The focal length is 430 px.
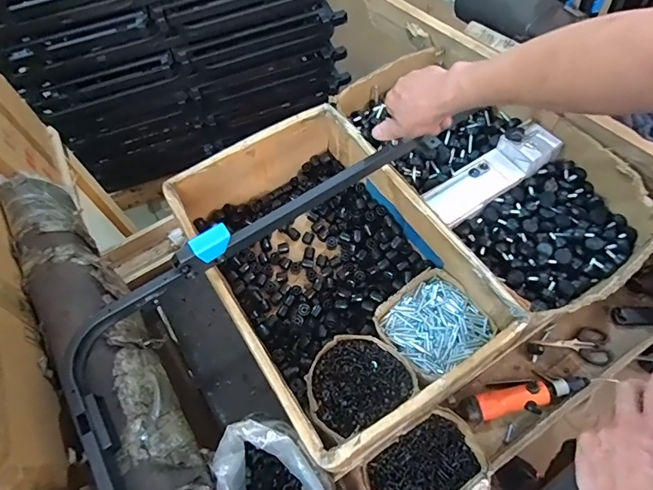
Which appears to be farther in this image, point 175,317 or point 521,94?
point 175,317

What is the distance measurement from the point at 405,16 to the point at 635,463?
35.93 inches

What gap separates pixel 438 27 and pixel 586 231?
1.674ft

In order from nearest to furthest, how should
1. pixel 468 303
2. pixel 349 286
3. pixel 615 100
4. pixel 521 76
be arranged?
pixel 615 100 < pixel 521 76 < pixel 468 303 < pixel 349 286

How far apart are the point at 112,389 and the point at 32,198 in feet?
1.247

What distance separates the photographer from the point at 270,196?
879 millimetres

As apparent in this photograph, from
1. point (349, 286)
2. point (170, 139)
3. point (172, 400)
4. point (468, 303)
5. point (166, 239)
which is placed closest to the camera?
point (172, 400)

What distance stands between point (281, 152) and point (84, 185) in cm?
66.4

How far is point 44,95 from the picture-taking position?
1344 mm

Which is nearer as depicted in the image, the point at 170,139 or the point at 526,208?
the point at 526,208

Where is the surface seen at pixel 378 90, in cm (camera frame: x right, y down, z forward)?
(11.3, -33.5, 92.9)

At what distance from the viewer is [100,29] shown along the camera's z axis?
121.5 cm

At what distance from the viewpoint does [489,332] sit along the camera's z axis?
26.51 inches

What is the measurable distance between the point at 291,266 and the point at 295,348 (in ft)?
0.539

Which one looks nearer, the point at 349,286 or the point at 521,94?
the point at 521,94

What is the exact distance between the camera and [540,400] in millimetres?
703

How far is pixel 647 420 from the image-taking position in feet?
1.376

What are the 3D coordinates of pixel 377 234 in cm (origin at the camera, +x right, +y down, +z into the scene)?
(9.6, -2.0, 80.5)

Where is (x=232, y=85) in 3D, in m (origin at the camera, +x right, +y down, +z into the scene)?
(-0.326, -0.549, 1.484)

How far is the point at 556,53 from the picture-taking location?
1.333ft

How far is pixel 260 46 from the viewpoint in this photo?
143.8cm

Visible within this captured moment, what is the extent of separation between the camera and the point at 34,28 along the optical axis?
1166 millimetres

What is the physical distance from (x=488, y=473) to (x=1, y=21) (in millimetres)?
1505
